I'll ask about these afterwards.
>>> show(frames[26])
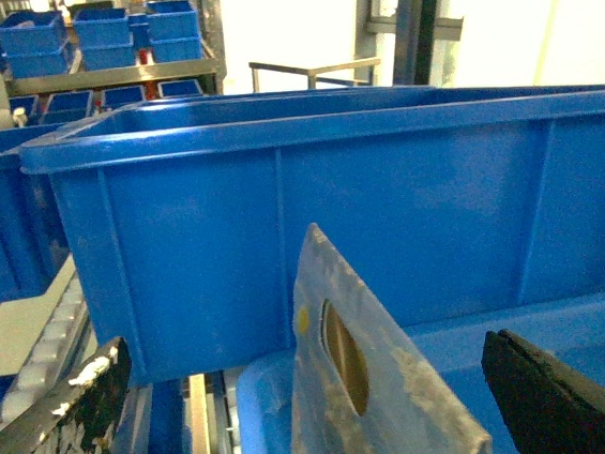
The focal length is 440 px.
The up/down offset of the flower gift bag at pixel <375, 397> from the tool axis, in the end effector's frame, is 0.6 inches down.
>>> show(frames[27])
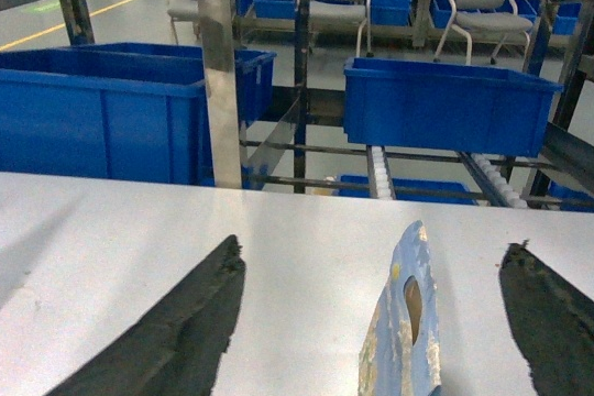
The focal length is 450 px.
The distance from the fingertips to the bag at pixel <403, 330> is 7.5 inches.
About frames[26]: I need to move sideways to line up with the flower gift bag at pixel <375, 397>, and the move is 0.6 inches right.
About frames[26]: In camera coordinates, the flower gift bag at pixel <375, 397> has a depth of 4.1 inches.
